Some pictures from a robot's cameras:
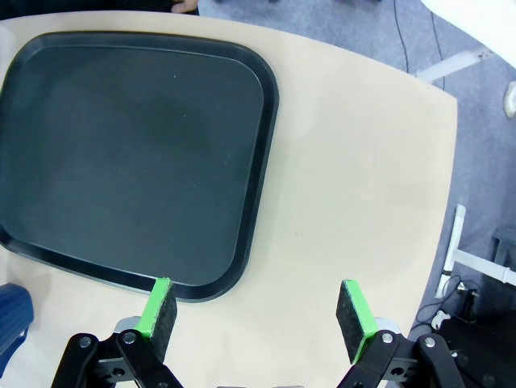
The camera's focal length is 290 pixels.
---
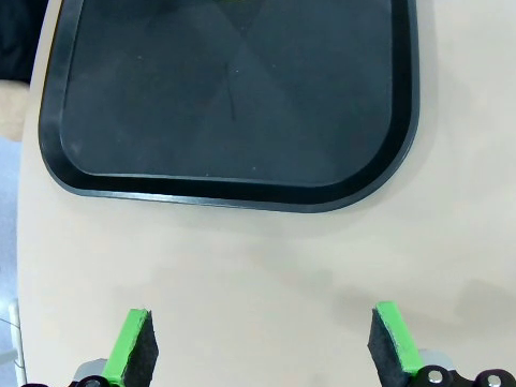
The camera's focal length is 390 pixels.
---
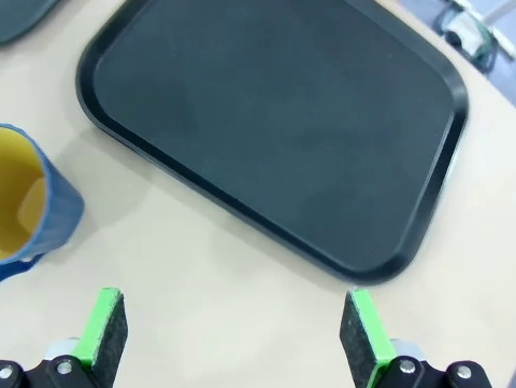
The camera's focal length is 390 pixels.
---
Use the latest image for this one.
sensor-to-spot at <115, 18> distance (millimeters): 302
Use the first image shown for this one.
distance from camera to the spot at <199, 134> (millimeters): 285
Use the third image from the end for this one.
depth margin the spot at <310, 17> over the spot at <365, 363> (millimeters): 1052
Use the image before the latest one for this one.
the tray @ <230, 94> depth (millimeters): 228
